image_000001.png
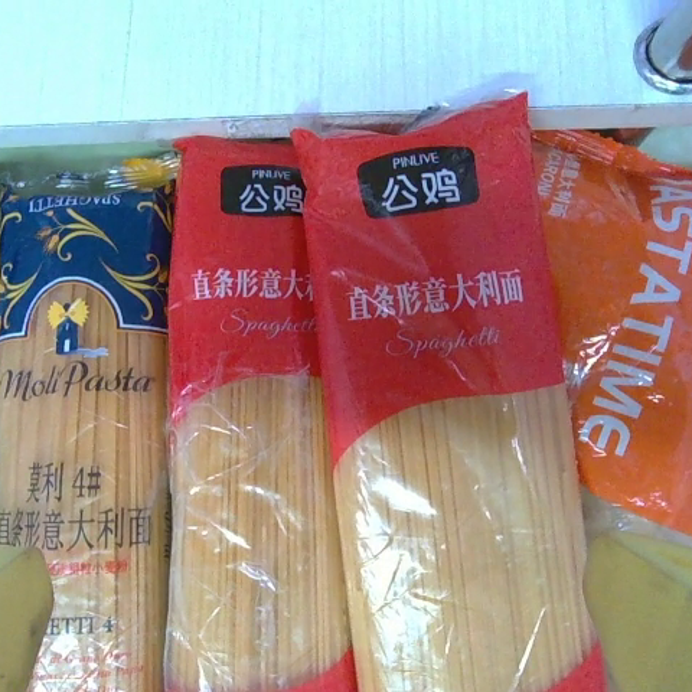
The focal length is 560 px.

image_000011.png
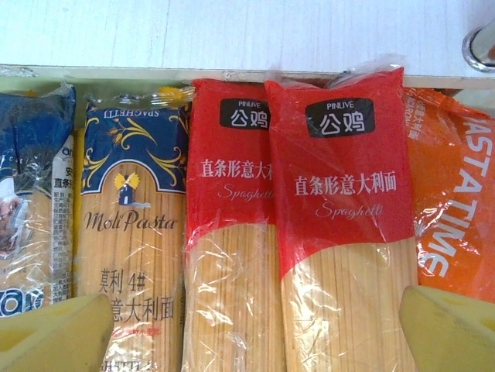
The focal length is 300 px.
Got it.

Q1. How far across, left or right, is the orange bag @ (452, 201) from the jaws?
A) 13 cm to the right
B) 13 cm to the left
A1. A

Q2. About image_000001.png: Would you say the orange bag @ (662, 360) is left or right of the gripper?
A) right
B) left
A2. A

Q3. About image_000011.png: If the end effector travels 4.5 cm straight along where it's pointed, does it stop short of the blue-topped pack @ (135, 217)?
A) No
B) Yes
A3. B

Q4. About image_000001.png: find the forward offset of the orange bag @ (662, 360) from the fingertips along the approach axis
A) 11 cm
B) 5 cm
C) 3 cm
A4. A

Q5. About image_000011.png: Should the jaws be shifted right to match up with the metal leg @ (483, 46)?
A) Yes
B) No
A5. A

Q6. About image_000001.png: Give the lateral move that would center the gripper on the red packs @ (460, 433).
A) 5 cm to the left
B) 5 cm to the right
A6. B

